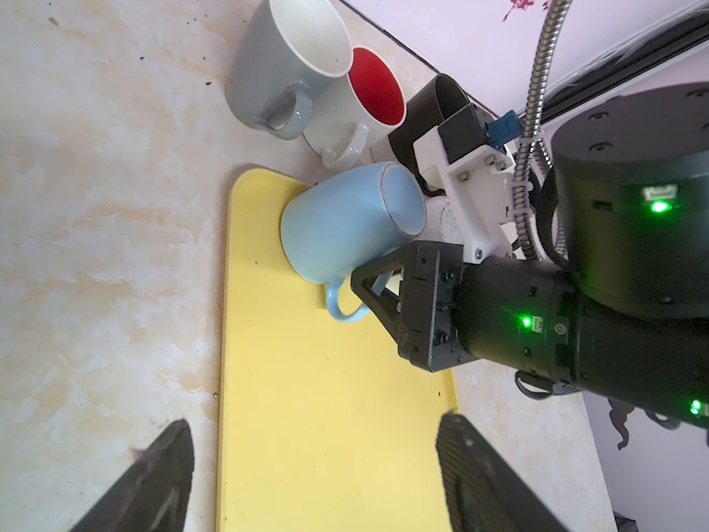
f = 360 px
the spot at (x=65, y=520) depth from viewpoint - 183 millimetres
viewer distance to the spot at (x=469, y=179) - 235 millimetres
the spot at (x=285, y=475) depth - 272 millimetres
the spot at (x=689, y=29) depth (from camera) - 673 millimetres
